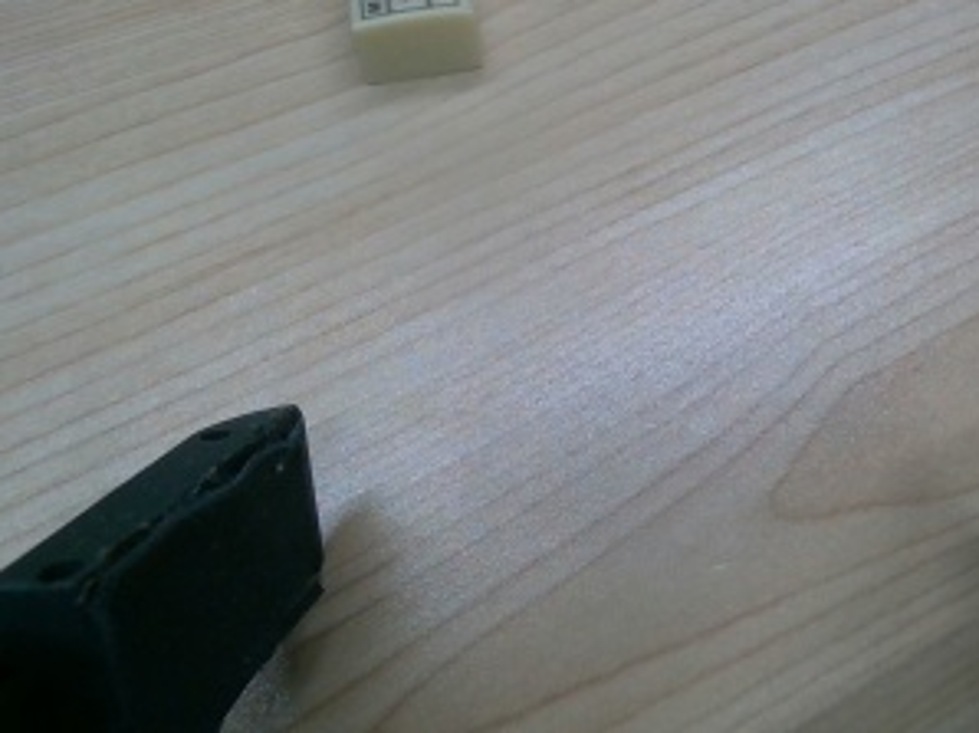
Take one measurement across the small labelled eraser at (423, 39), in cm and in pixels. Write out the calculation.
True span ≈ 2.2 cm
Opposite edges: (356, 39), (478, 39)
Span in the image = 478 - 356 = 122 px
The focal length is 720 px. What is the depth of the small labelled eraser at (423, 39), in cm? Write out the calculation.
Distance from the camera = focal length × true span / span in the image = 720 × 2.2 / 122 = 13.0 cm
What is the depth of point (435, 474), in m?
0.102
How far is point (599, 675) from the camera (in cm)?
9.1
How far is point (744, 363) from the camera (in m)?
0.110
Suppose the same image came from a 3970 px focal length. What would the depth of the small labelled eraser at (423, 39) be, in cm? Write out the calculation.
Distance from the camera = focal length × true span / span in the image = 3970 × 2.2 / 122 = 71.6 cm
